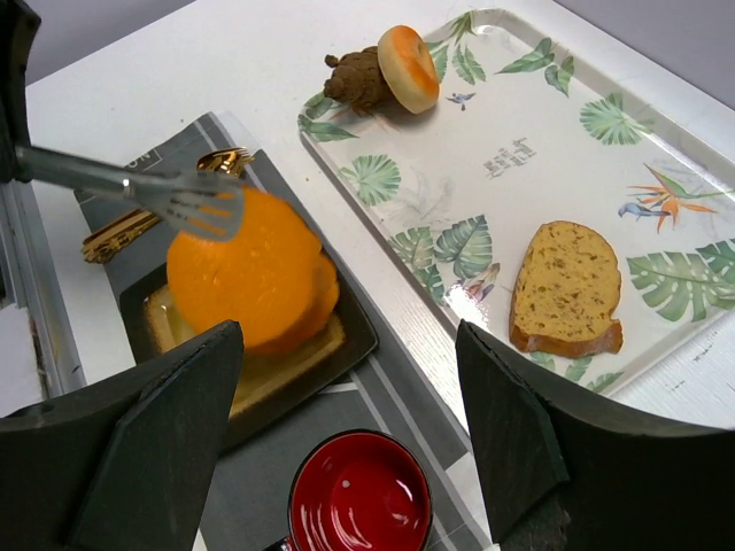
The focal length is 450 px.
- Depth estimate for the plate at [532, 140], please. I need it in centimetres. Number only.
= 47.2
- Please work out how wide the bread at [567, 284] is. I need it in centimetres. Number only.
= 8.2
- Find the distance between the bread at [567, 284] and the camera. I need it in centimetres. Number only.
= 37.0
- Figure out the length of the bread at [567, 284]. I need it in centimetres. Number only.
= 11.8
